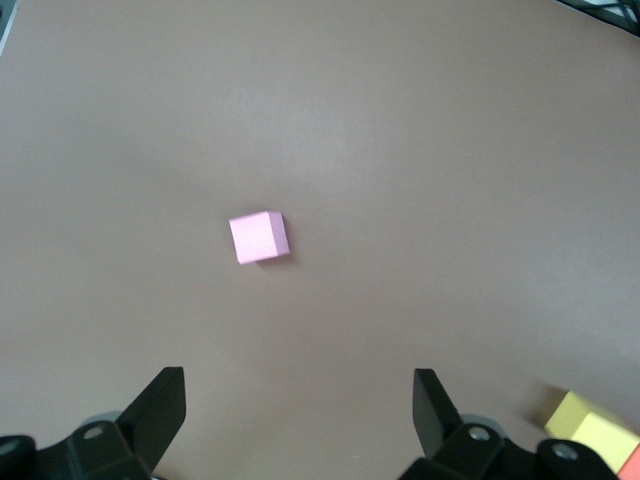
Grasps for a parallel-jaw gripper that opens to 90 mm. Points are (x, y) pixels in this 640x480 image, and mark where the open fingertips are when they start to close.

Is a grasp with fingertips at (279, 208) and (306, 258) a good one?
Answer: No

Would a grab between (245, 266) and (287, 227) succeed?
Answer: Yes

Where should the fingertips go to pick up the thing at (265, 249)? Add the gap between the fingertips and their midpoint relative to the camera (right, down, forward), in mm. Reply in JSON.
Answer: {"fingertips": [[256, 208], [266, 264]], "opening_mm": 85, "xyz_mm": [-90, -11, 574]}

